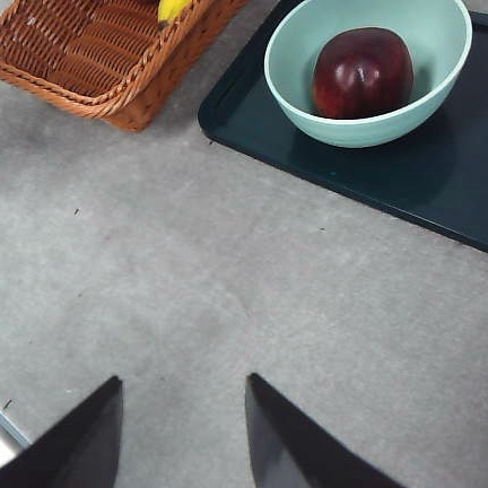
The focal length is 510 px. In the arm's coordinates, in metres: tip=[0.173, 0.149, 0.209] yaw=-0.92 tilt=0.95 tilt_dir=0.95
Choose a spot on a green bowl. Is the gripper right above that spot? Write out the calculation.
Green bowl: at (435, 27)
Where the gripper would land: (312, 487)
Gap right in the image: about 0.116 m
Gap up in the image: about 0.260 m
Image right, in the arm's axes = (cos(yaw), sin(yaw)) = (cos(-0.92), sin(-0.92)) = (0.606, -0.796)
Image up, in the arm's axes = (-sin(yaw), cos(yaw)) = (0.796, 0.606)
Move = gap right * image right + gap up * image up = 0.116 * (0.606, -0.796) + 0.260 * (0.796, 0.606) = (0.277, 0.065) m
Goal = tip + move = (0.173, 0.149) + (0.277, 0.065) = (0.450, 0.214) m
Length of the move = sqrt(0.277^2 + 0.065^2) = 0.285 m
Lined up (within 0.02 m)? 0.285 >= 0.02, so no
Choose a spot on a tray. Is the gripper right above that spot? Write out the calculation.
Tray: at (455, 177)
Where the gripper would land: (312, 487)
Gap right in the image: about 0.109 m
Gap up in the image: about 0.172 m
Image right, in the arm's axes = (cos(yaw), sin(yaw)) = (cos(-0.92), sin(-0.92)) = (0.606, -0.796)
Image up, in the arm's axes = (-sin(yaw), cos(yaw)) = (0.796, 0.606)
Move = gap right * image right + gap up * image up = 0.109 * (0.606, -0.796) + 0.172 * (0.796, 0.606) = (0.203, 0.017) m
Goal = tip + move = (0.173, 0.149) + (0.203, 0.017) = (0.376, 0.166) m
Length of the move = sqrt(0.203^2 + 0.017^2) = 0.204 m
Lined up (within 0.02 m)? 0.204 >= 0.02, so no
